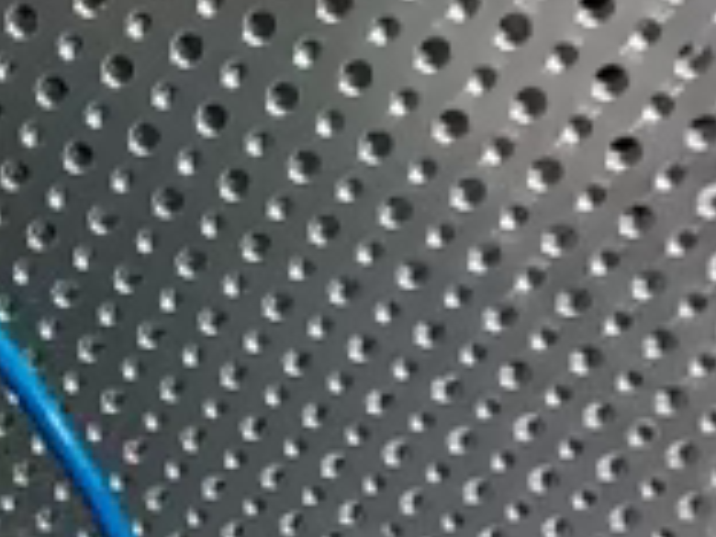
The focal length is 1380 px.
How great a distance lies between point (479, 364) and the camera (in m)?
0.41

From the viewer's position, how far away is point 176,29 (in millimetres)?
368

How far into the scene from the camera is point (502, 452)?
428 millimetres

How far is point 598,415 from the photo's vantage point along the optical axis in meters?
0.42

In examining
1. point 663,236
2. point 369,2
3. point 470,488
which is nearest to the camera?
point 369,2

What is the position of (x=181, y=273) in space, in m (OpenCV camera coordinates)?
(-0.051, 0.001, 0.403)

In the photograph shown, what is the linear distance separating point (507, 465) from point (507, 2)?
144 mm

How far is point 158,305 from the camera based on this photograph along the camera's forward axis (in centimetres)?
40.8

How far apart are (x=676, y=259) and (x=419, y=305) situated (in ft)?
0.23

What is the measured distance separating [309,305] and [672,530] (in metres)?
0.14

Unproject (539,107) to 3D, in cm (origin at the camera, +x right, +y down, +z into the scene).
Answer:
(4.6, -4.1, 37.8)

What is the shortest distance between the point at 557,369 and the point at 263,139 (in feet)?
0.36

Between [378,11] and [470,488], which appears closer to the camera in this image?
[378,11]

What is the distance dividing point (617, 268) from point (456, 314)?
0.148 ft

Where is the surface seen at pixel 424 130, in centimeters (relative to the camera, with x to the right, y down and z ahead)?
(1.7, -3.6, 37.9)

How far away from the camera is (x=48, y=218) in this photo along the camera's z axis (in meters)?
0.40

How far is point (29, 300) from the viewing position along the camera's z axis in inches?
16.06

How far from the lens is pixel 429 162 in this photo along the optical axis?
1.273ft

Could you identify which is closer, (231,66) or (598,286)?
(231,66)

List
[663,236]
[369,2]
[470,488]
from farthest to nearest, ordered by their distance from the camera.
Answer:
[470,488], [663,236], [369,2]

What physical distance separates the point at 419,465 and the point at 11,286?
0.14 metres

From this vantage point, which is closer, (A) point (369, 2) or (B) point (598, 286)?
(A) point (369, 2)

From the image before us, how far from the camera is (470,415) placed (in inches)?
16.60
